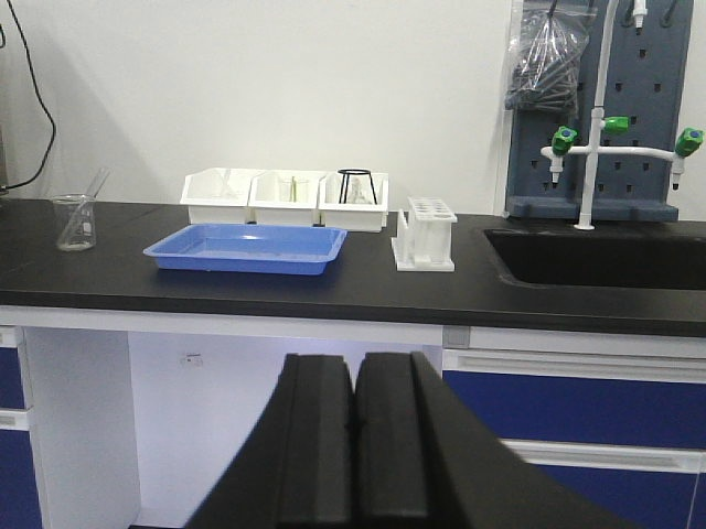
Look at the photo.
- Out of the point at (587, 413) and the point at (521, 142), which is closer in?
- The point at (587, 413)
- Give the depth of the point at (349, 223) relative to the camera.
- 4.0 ft
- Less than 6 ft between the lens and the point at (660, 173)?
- Yes
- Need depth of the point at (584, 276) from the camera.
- 4.1 ft
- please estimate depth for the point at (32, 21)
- 4.8 ft
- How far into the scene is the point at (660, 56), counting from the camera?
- 4.3 ft
